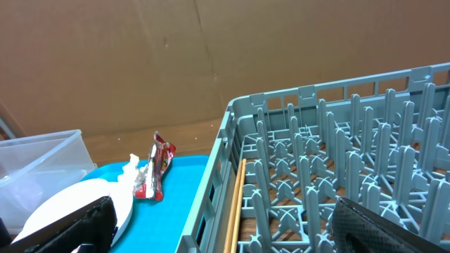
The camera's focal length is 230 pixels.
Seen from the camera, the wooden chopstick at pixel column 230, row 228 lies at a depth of 11 inches.
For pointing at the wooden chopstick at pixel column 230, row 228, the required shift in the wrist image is down.
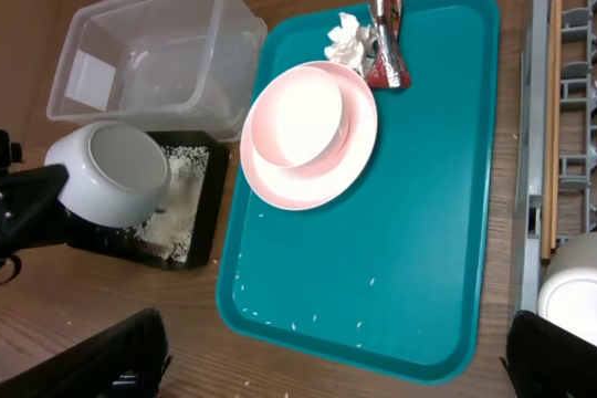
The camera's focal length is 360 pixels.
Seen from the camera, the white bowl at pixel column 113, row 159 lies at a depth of 14 inches.
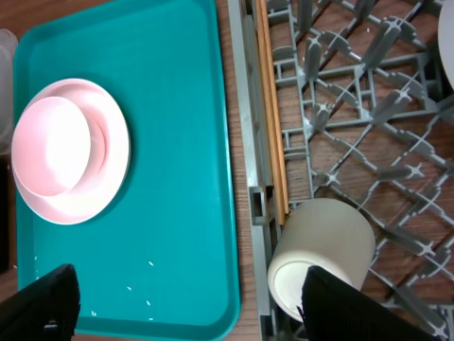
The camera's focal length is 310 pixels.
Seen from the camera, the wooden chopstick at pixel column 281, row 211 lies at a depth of 11 inches.
